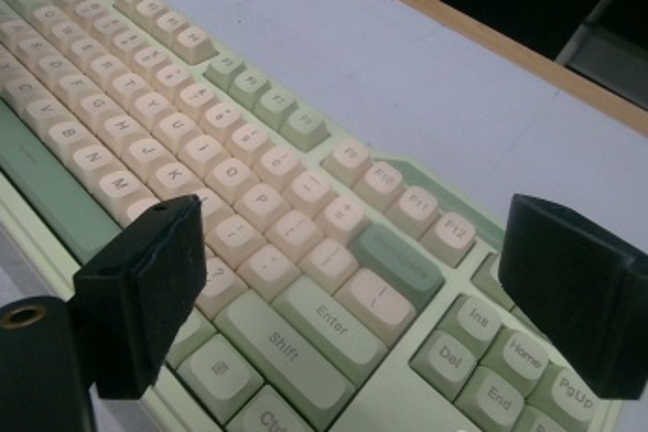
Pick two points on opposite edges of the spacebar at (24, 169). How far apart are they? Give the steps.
Physical size ≈ 1.8 cm
Edge pixels: (12, 181), (47, 150)
Size in pixels = sqrt((47 - 12)^2 + (181 - 150)^2) = 47 px
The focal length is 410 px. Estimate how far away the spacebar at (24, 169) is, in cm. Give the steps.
Distance from the camera = focal length * physical size / size in pixels = 410 * 1.8 / 47 = 15.7 cm
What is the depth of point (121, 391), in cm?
6.7
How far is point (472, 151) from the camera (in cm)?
27.1
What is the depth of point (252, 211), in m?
0.166
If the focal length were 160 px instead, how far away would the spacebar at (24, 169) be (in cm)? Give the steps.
Distance from the camera = focal length * physical size / size in pixels = 160 * 1.8 / 47 = 6.1 cm
